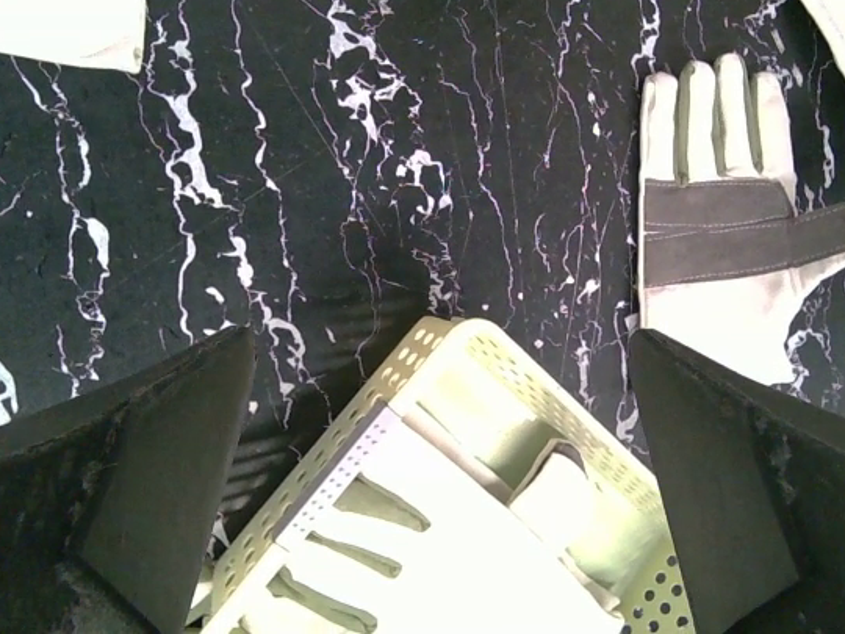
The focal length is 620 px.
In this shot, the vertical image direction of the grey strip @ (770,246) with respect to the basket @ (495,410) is up.
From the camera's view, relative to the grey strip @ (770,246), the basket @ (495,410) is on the left.
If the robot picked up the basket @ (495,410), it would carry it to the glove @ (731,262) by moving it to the right in the frame.
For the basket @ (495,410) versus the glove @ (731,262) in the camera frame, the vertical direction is down.
